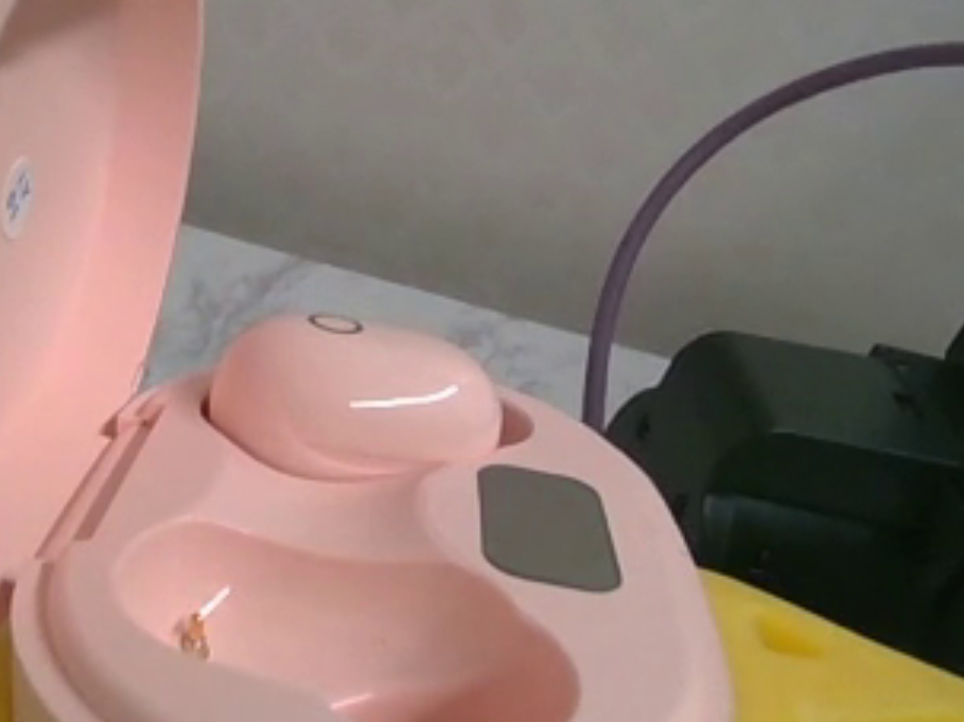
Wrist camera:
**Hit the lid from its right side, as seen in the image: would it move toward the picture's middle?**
no

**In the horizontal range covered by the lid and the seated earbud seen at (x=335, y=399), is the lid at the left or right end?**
left

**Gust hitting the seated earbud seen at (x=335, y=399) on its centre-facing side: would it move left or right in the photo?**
left

